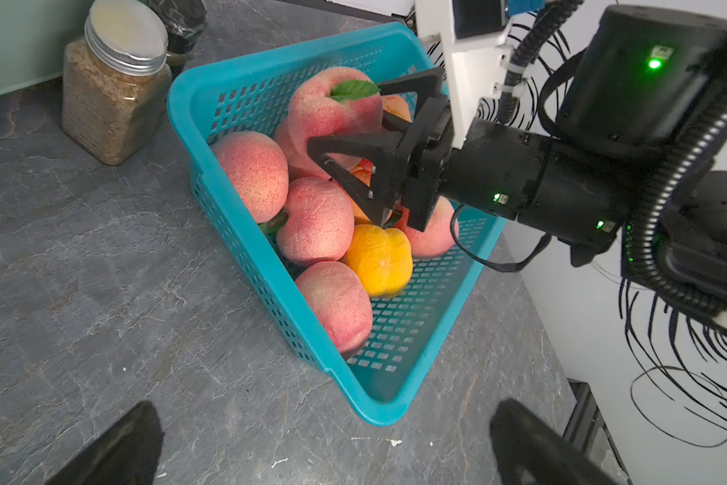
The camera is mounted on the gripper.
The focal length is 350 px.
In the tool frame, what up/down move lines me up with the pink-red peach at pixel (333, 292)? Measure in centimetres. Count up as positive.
-9
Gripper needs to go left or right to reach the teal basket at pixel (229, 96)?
left
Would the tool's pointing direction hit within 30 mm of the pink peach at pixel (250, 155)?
Nope.
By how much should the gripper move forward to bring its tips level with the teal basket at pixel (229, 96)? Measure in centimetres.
21
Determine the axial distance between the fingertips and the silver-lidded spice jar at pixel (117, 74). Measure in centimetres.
16
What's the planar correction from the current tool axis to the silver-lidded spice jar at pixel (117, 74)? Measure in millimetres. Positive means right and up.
-125, 64
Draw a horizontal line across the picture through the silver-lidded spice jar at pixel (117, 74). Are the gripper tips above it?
Nope.
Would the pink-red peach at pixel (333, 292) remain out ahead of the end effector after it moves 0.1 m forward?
Yep.
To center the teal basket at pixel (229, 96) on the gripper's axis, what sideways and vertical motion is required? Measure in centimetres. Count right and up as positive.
-7, 4
